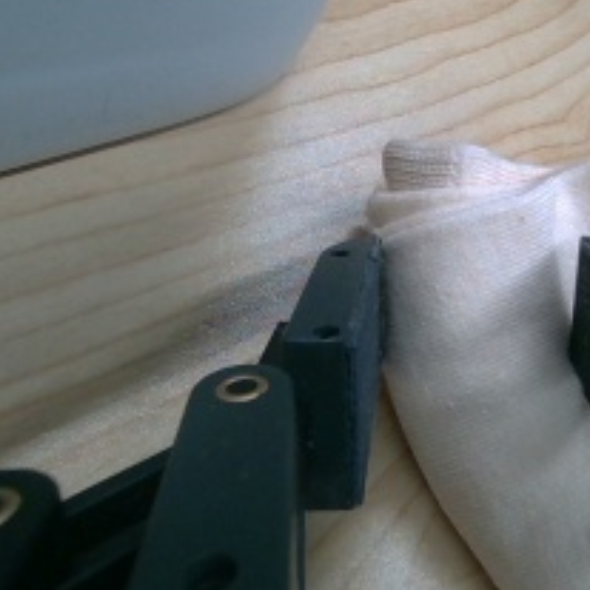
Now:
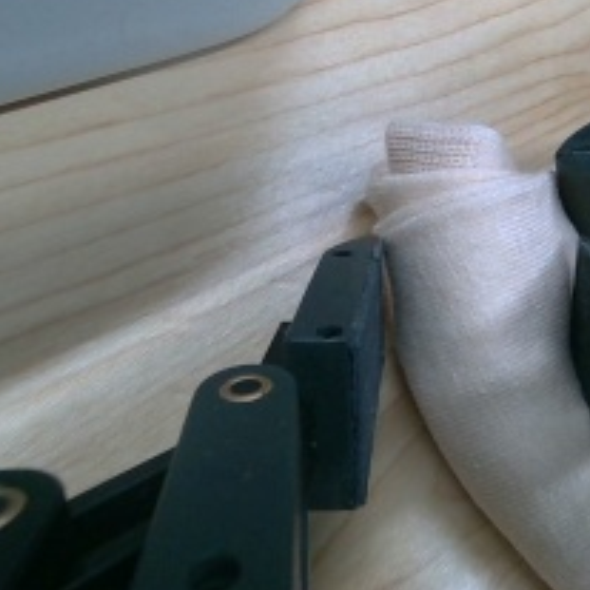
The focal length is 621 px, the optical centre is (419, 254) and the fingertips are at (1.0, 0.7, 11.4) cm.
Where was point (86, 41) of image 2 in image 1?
[68, 117]
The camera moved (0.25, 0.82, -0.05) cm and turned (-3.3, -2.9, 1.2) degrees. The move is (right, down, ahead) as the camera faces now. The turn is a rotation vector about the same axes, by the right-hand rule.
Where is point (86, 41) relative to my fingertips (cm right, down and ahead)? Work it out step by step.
Same point in image 1: (68, 117)
Lens distortion: small
Without the rotation = (68, 117) rotated by (3.3, 2.9, -1.2) degrees = (101, 90)
Shift in y = 90 − 41 = 49 px
Pixels from centre = 90 − 254 = -164 px
Depth = (focal length × move down − pixels from centre × move ahead) ÷ shift = (621 × 0.82 − (-164) × (-0.05)) ÷ 49 = (509.22 − 8.2) ÷ 49 = 501.02 ÷ 49 = 10.2 cm
Right of the camera = (x − centre x) × depth ÷ focal length = (86 − 419) × 10.2 ÷ 621 = -5.5 cm
Down from the camera = (y − centre y) × depth ÷ focal length = (41 − 254) × 10.2 ÷ 621 = -3.5 cm
Offset = (right, down, depth) − fingertips = (-5.5, -3.5, 10.2) − (1.0, 0.7, 11.4) = (-6.5, -4.2, -1.2) cm
Between the fingers? no
